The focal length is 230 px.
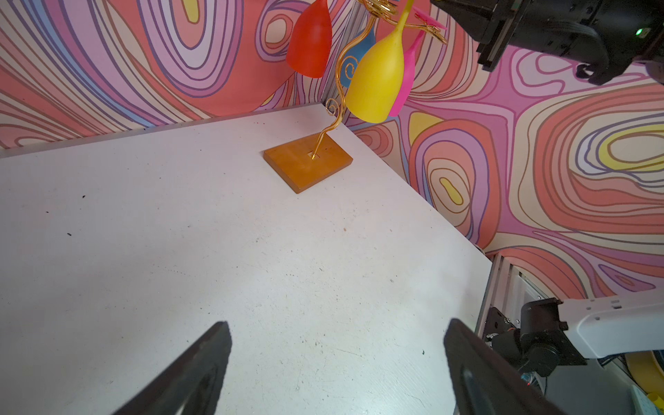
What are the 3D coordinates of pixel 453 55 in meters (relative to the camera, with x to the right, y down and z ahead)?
(0.298, -0.348, 0.581)

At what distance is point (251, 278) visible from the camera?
366 mm

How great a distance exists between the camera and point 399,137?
0.747 meters

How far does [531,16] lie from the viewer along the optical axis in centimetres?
23.7

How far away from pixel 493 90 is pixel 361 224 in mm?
435

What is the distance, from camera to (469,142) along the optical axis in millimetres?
625

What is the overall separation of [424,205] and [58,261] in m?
0.720

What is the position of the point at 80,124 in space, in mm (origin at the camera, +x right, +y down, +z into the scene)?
(-445, -130, 407)

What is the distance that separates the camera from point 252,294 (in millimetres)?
354

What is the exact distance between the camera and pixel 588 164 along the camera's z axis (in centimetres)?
49.6

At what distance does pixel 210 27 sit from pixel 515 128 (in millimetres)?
701

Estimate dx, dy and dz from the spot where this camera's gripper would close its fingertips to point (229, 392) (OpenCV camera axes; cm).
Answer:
(-12.5, 16.1, 18.3)

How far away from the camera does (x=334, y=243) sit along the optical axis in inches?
18.50

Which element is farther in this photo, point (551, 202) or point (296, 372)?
point (551, 202)

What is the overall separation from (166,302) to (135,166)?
0.243m

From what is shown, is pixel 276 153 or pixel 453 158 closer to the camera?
pixel 276 153

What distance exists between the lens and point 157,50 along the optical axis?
0.420 metres

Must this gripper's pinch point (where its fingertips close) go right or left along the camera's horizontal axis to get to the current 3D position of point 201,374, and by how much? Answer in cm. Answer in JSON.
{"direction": "left", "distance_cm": 4.3}

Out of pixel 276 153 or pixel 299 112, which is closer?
pixel 276 153

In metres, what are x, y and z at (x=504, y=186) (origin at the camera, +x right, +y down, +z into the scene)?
(0.447, -0.043, 0.608)

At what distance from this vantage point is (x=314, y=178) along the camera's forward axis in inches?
21.07

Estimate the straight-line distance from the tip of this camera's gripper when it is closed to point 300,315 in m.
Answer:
0.294

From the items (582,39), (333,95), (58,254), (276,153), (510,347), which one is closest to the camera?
(582,39)

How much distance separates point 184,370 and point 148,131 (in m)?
0.551

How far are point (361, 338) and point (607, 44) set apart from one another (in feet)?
1.445

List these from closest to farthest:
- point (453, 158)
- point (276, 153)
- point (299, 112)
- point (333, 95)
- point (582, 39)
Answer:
point (582, 39) < point (276, 153) < point (453, 158) < point (299, 112) < point (333, 95)

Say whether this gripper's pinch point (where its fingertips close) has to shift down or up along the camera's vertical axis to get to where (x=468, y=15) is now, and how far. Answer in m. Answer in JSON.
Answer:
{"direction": "up", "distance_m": 0.250}
